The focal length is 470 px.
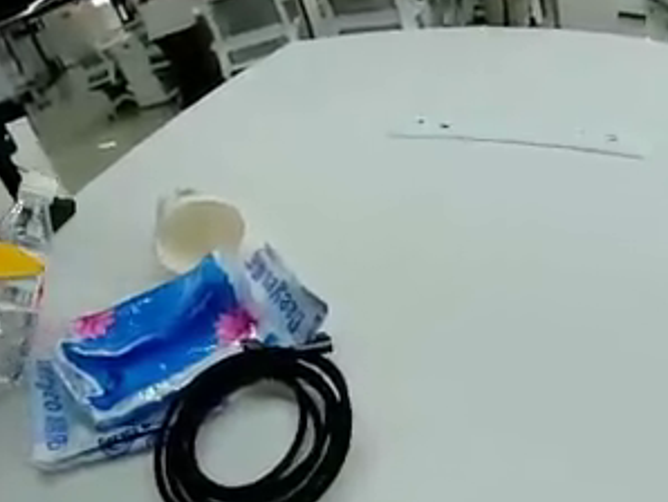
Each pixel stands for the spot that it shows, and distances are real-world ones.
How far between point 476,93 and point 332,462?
0.54 m

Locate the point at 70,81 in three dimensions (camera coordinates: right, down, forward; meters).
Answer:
(-2.601, -1.870, 4.168)

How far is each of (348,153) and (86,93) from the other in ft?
15.19

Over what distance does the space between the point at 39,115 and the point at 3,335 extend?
4855mm

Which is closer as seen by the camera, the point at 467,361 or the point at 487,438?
the point at 487,438

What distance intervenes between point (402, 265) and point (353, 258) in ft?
0.13

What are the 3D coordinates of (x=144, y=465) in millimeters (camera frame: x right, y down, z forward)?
(-107, 126, 240)

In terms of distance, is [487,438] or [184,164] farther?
[184,164]

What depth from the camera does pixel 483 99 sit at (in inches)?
22.97

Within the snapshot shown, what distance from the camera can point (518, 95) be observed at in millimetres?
581

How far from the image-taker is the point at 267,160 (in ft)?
1.82

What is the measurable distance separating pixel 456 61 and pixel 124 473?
758 mm

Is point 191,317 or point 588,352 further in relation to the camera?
point 191,317

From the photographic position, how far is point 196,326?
30.0 cm

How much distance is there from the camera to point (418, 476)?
0.21 m

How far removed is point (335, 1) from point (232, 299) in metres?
2.59

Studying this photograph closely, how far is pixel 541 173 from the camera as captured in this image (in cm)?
41.8

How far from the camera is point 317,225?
1.362ft

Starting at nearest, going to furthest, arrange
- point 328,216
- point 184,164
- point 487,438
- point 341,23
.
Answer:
point 487,438 → point 328,216 → point 184,164 → point 341,23

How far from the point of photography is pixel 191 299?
298 millimetres

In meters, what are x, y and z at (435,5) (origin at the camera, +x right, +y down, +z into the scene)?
(0.777, -1.639, 2.858)

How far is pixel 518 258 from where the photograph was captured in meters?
0.33

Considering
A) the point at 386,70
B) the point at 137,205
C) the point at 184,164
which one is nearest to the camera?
the point at 137,205
